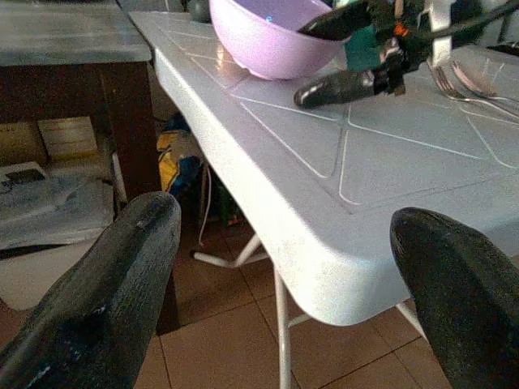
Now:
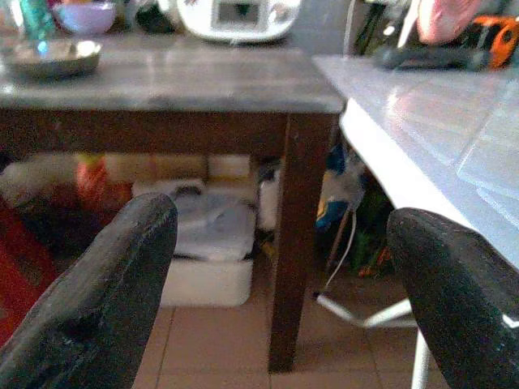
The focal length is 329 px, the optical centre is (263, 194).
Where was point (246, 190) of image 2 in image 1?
[97, 165]
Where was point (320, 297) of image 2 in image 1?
[196, 254]
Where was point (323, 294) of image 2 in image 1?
[199, 250]
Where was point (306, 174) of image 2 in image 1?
[136, 127]
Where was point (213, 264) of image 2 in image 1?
[73, 246]
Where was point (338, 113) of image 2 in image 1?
[149, 62]
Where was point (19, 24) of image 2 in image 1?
out of view
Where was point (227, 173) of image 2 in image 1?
[70, 150]
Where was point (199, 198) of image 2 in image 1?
[42, 183]
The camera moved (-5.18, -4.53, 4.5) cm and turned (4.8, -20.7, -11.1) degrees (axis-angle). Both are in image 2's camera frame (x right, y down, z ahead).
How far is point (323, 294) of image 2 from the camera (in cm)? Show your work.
Same point in image 1: (199, 250)
Lens distortion: small
Without the rotation = (199, 250) rotated by (-4.8, 20.7, 11.1) degrees = (306, 276)
Parallax in y = 276 − 294 = -18 px
Pixels from centre = 276 − 194 = 82 px
Depth = (focal length × move down − pixels from centre × move ahead) / parallax = (329 × (-4.53) − 82 × 4.5) / (-18) = (-1490.37 − 369) / (-18) = -1859.37 / (-18) = 103.3 cm
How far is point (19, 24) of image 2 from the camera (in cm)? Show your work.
Same point in image 1: out of view, so can't triangulate
Depth by eye ≈ 67.3 cm
